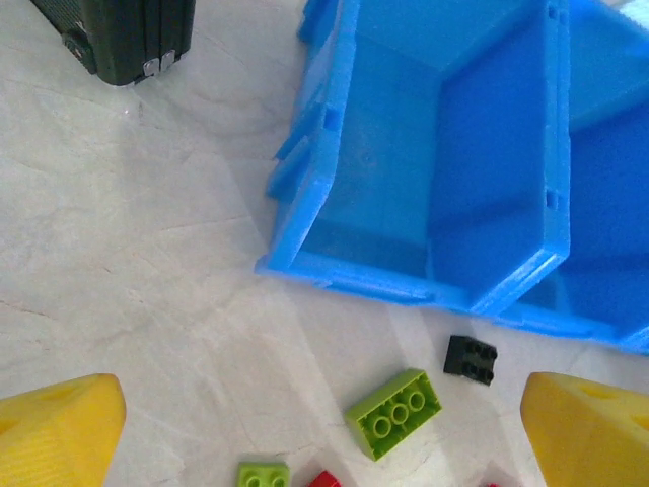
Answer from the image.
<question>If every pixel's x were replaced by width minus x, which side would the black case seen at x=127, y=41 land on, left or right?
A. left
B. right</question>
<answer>B</answer>
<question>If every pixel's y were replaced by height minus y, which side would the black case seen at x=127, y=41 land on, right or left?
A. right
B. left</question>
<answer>B</answer>
